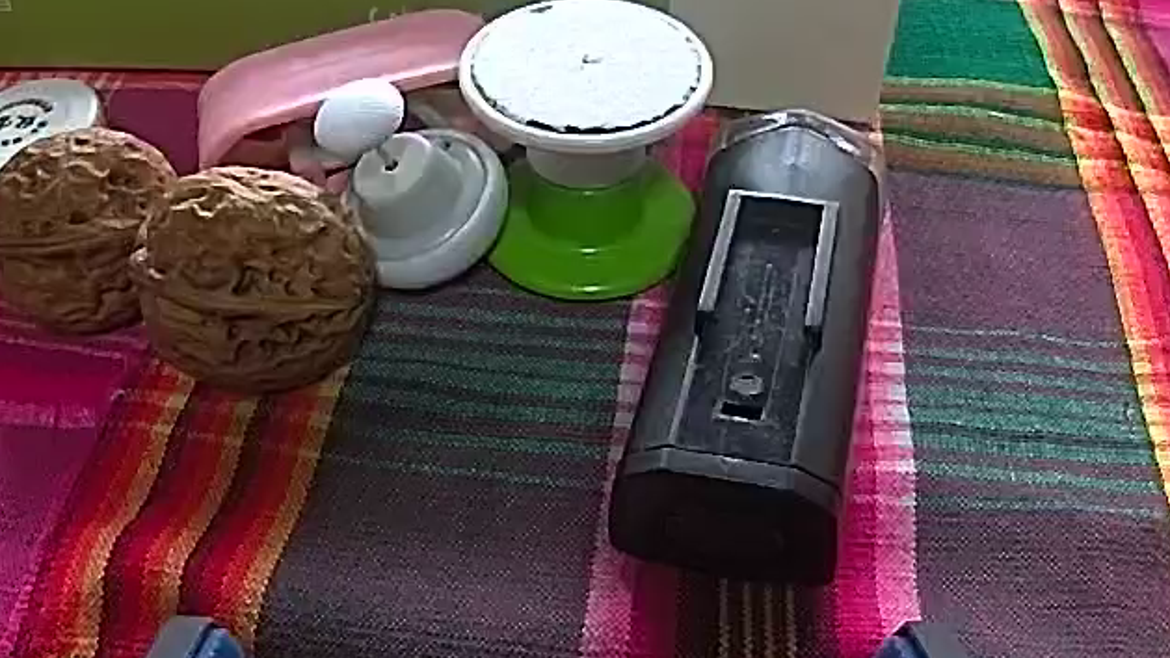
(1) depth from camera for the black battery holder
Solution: approximately 13.0 centimeters
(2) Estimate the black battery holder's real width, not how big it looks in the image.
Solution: approximately 2.4 centimeters
